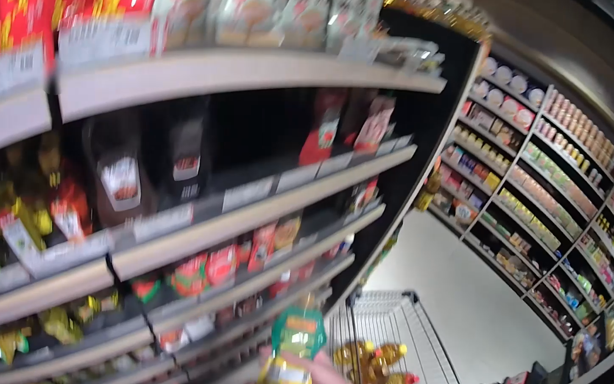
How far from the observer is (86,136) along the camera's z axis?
20.8 centimetres

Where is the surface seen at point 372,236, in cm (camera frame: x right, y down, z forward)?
(29.7, 19.9, 114.2)

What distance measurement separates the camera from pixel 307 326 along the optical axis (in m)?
0.41

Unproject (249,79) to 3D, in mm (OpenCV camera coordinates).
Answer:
(-60, -121, 256)

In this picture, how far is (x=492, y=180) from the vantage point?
8.331 ft

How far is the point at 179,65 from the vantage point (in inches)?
8.27

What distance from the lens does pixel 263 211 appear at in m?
0.46

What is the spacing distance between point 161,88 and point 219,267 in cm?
44.3

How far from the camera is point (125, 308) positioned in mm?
454

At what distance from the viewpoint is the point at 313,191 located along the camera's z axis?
545mm

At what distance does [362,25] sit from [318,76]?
31.0cm

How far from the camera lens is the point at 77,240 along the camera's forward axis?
0.24 m

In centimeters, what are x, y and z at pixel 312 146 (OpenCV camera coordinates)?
(1.1, -9.3, 53.2)

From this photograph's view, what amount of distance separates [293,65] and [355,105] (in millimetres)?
390

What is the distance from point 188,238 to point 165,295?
0.953ft

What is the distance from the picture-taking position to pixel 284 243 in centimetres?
72.0
